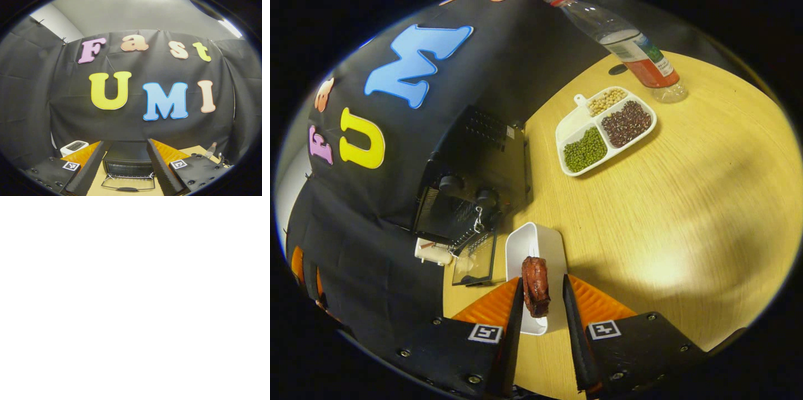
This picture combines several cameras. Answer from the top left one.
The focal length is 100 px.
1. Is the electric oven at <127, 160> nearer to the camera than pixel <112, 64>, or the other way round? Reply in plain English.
Measured from the camera, the closer of pixel <112, 64> and the electric oven at <127, 160> is the electric oven at <127, 160>.
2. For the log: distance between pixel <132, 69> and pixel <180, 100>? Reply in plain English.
The direct distance between pixel <132, 69> and pixel <180, 100> works out to 0.470 m.
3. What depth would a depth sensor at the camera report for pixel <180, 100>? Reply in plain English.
The camera is separated from pixel <180, 100> by 0.671 m.
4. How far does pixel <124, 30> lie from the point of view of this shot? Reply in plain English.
In this image, the depth of pixel <124, 30> is roughly 0.822 m.
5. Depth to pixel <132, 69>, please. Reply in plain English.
The estimated depth of pixel <132, 69> from the camera is 0.747 m.
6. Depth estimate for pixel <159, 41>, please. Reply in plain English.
The camera is separated from pixel <159, 41> by 0.762 m.
